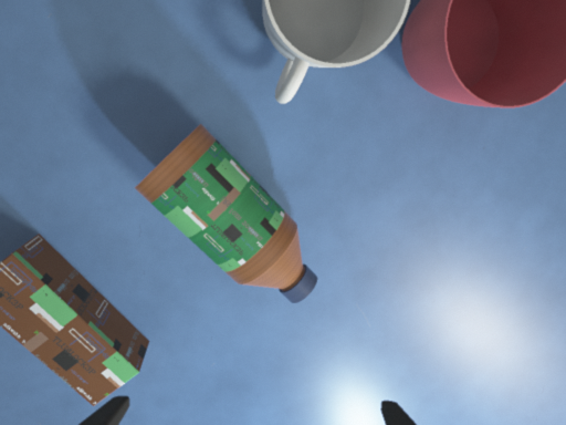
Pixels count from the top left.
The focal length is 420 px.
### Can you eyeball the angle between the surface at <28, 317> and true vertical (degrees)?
90

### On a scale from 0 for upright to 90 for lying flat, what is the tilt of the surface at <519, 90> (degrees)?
3

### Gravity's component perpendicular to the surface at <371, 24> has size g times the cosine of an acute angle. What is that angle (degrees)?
86

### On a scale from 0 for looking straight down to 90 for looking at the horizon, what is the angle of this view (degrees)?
17

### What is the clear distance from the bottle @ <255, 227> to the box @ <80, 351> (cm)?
9.4

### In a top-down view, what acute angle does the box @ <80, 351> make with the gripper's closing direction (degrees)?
53

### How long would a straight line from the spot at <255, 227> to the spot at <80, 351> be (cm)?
16.7

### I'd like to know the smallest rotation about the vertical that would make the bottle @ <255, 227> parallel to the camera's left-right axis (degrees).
48

